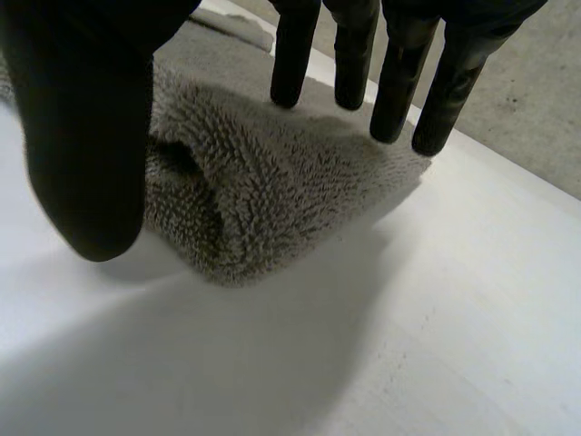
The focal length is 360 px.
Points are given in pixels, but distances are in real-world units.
| line length point <424, 74> to point <556, 63> | 7.2 inches |
| point <424, 74> observed depth | 23.8 inches |
| point <579, 286> z distance from camera | 12.2 inches |
